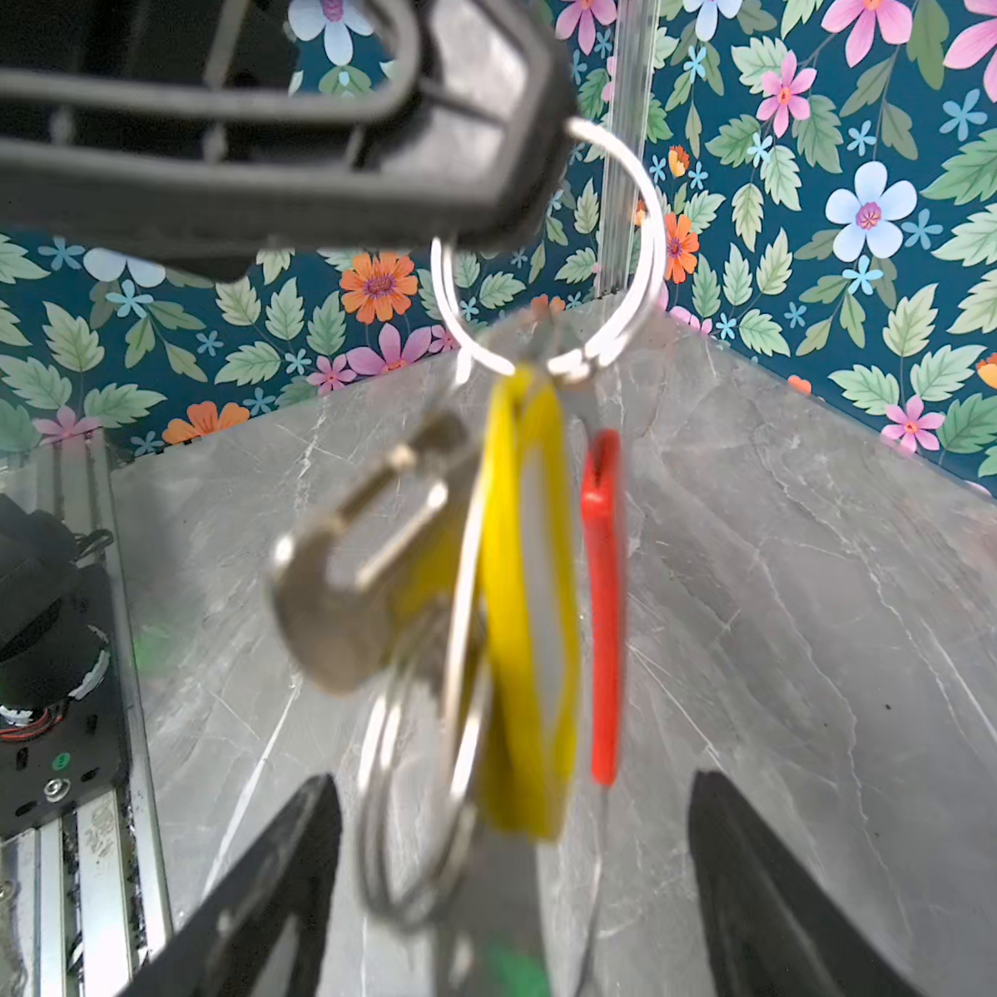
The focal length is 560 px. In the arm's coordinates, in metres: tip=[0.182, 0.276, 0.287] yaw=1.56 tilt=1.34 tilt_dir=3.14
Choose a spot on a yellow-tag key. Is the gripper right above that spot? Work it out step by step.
Yellow-tag key: pixel (527, 604)
Going straight down, the gripper lands at: (506, 799)
Error right in the image ~ 0.004 m
Error up in the image ~ -0.002 m
Image right, in the arm's axes = (cos(yaw), sin(yaw)) = (cos(1.56), sin(1.56)) = (0.011, 1.000)
Image up, in the arm's axes = (-sin(yaw), cos(yaw)) = (-1.000, 0.011)
Move = error right * image right + error up * image up = 0.004 * (0.011, 1.000) + (-0.002) * (-1.000, 0.011) = (0.002, 0.004) m
New position = tip + move = (0.182, 0.276) + (0.002, 0.004) = (0.184, 0.280) m
Distance to move = sqrt(0.002**2 + 0.004**2) = 0.004 m
Lined up (within 0.02 m)? 0.004 < 0.02, so yes
